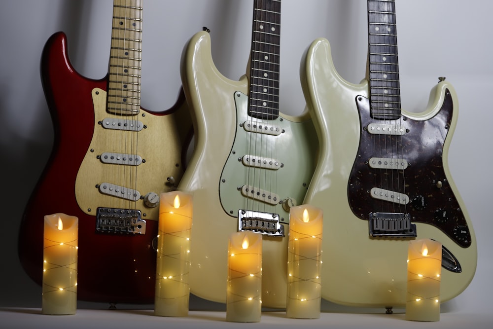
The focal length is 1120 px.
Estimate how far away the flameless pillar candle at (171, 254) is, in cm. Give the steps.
Edges: (177, 191), (171, 316)
Actual span ≈ 19.3 cm
Span in pixels = √((177 − 171)² + (316 − 191)²) = 125 px
Depth = focal length × actual span ÷ span in pixels = 1120 × 19.3 ÷ 125 = 172.9 cm
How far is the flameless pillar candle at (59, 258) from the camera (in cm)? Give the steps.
Edges: (61, 213), (59, 315)
Actual span ≈ 15.5 cm
Span in pixels = √((61 − 59)² + (315 − 213)²) = 102 px
Depth = focal length × actual span ÷ span in pixels = 1120 × 15.5 ÷ 102 = 170.2 cm
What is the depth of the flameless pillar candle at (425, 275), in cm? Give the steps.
Edges: (425, 239), (422, 321)
Actual span ≈ 13.0 cm
Span in pixels = √((425 − 422)² + (321 − 239)²) = 82 px
Depth = focal length × actual span ÷ span in pixels = 1120 × 13.0 ÷ 82 = 177.6 cm
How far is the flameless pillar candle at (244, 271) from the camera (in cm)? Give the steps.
Edges: (244, 231), (243, 322)
Actual span ≈ 13.9 cm
Span in pixels = √((244 − 243)² + (322 − 231)²) = 91 px
Depth = focal length × actual span ÷ span in pixels = 1120 × 13.9 ÷ 91 = 171.1 cm
